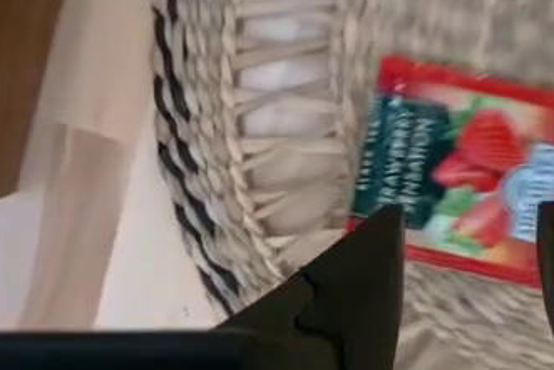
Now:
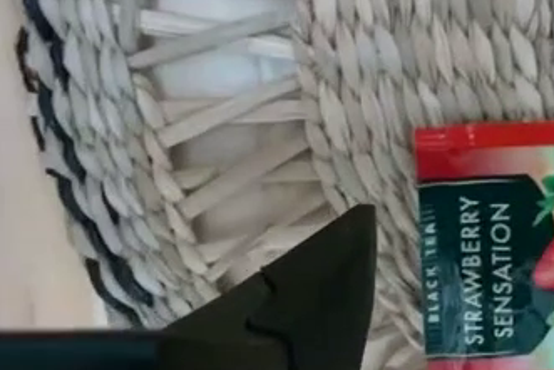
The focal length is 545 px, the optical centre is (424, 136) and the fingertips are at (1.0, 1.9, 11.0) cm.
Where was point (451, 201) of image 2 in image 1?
[393, 110]
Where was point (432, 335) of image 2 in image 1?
[359, 199]
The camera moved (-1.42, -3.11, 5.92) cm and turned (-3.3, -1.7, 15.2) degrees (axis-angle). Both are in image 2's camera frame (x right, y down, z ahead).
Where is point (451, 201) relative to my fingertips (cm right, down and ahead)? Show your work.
Match in image 1: (393, 110)
Lens distortion: small
Corrected for the turn = (393, 110) rotated by (3.3, 1.7, -15.2) degrees = (399, 86)
Parallax in y = 86 - 201 = -115 px
Pixels from centre = 86 - 136 = -50 px
Depth = (focal length * move down - pixels from centre * move ahead) / parallax = (545 * (-3.11) - (-50) * 5.92) / (-115) = (-1694.95 - (-296)) / (-115) = -1398.95 / (-115) = 12.2 cm
Right of the camera = (x - centre x) * depth / focal length = (451 - 424) * 12.2 / 545 = 0.6 cm
Down from the camera = (y - centre y) * depth / focal length = (201 - 136) * 12.2 / 545 = 1.5 cm
From the fingertips = (right, down, depth) - fingertips = (0.6, 1.5, 12.2) - (1.0, 1.9, 11.0) = (-0.4, -0.4, 1.2) cm
Between the fingers? maybe
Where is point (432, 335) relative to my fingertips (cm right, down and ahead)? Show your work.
Match in image 1: (359, 199)
Lens distortion: small
Corrected for the turn = (359, 199) rotated by (3.3, 1.7, -15.2) degrees = (390, 180)
Parallax in y = 180 - 335 = -155 px
Pixels from centre = 180 - 136 = 44 px
Depth = (focal length * move down - pixels from centre * move ahead) / parallax = (545 * (-3.11) - 44 * 5.92) / (-155) = (-1694.95 - 260.48) / (-155) = -1955.43 / (-155) = 12.6 cm
Right of the camera = (x - centre x) * depth / focal length = (432 - 424) * 12.6 / 545 = 0.2 cm
Down from the camera = (y - centre y) * depth / focal length = (335 - 136) * 12.6 / 545 = 4.6 cm
From the fingertips = (right, down, depth) - fingertips = (0.2, 4.6, 12.6) - (1.0, 1.9, 11.0) = (-0.8, 2.7, 1.6) cm
Between the fingers? no
